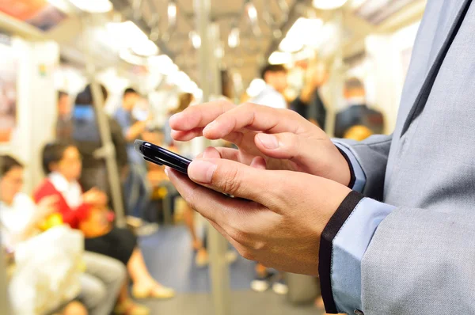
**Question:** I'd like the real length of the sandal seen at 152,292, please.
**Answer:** 0.9 ft

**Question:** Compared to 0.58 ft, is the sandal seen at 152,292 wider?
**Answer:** no

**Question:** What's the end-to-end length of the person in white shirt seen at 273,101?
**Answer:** 4.6 ft

